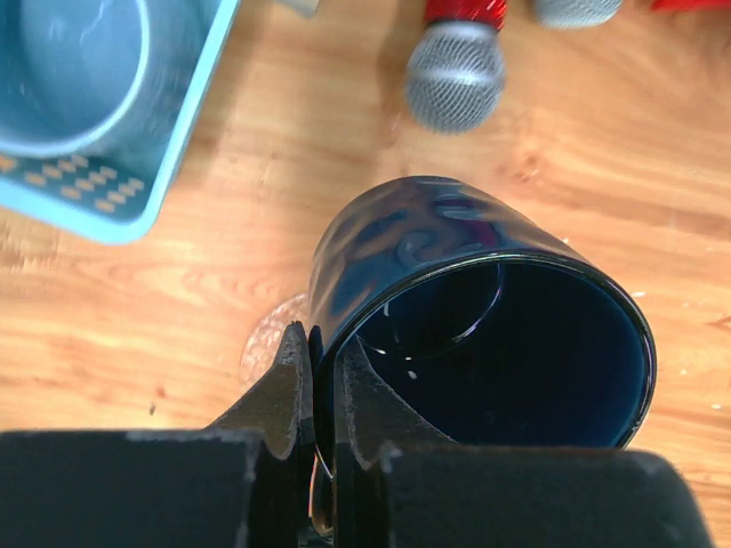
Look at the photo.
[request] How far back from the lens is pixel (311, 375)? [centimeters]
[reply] Depth: 10.1 cm.
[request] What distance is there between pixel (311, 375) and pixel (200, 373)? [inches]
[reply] The distance is about 9.3 in.
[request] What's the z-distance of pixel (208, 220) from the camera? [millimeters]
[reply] It's 283 mm away.
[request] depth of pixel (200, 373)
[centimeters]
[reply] Looks like 31.1 cm.
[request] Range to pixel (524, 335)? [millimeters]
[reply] It's 178 mm away.
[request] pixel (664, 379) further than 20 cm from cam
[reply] Yes.
